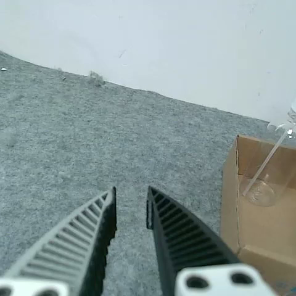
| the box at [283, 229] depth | 278 millimetres. |
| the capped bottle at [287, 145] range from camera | 261 millimetres. |
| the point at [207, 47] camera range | 415 millimetres. |
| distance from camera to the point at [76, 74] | 486 millimetres. |
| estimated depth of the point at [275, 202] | 302 millimetres. |
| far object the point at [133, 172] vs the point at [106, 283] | The point at [133, 172]. |
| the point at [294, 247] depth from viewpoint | 262 millimetres. |
